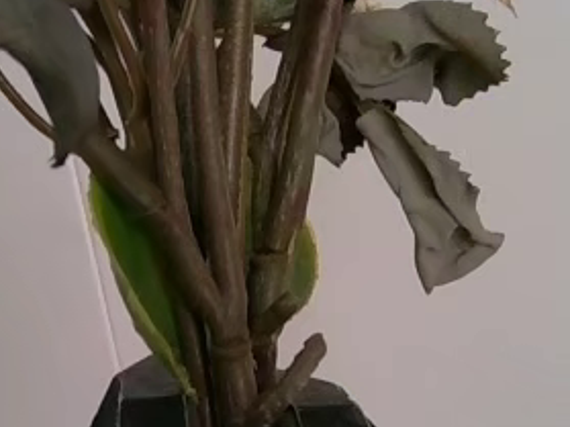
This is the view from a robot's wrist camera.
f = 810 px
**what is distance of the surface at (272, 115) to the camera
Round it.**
9cm

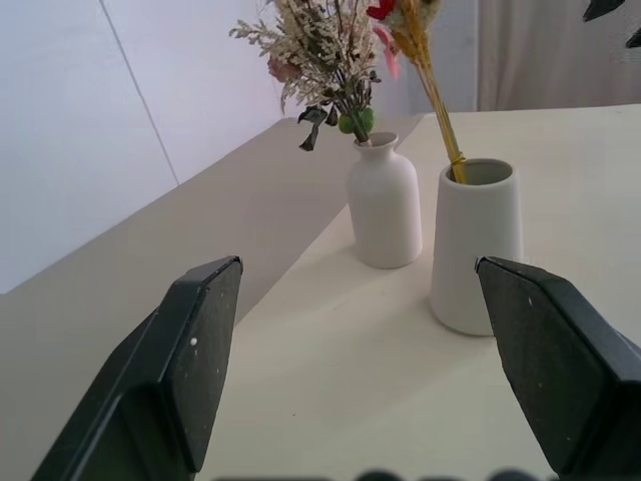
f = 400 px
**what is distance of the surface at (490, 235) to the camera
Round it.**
29cm

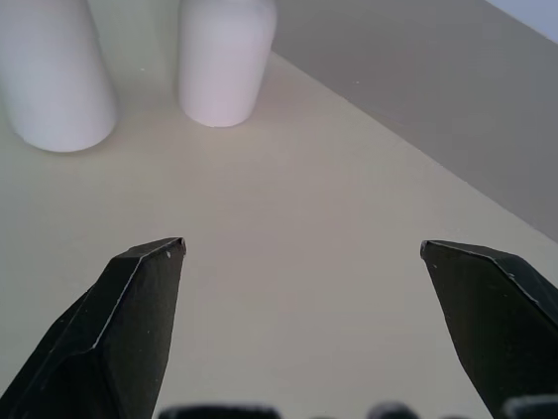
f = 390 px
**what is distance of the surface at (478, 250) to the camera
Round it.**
8cm

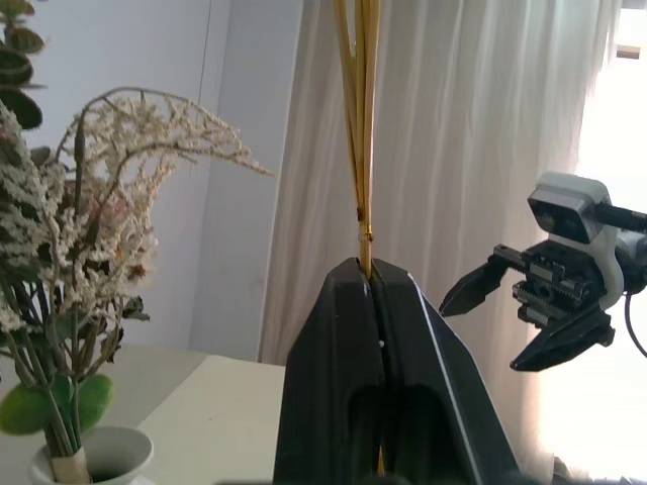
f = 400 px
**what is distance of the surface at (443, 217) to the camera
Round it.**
120cm

